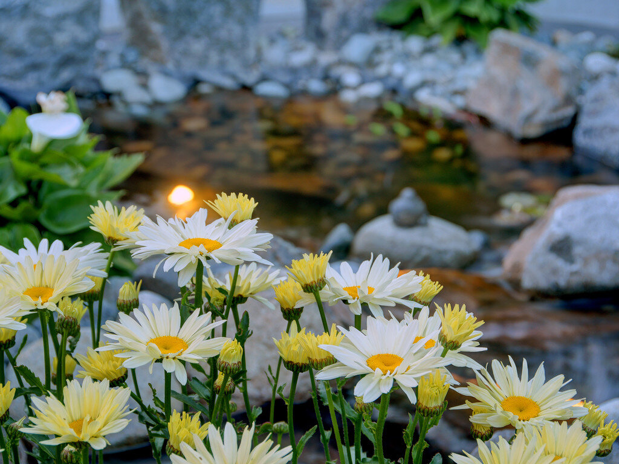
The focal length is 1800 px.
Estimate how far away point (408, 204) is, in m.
3.856
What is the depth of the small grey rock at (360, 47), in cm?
744.7
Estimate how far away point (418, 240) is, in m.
3.851
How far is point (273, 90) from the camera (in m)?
6.998
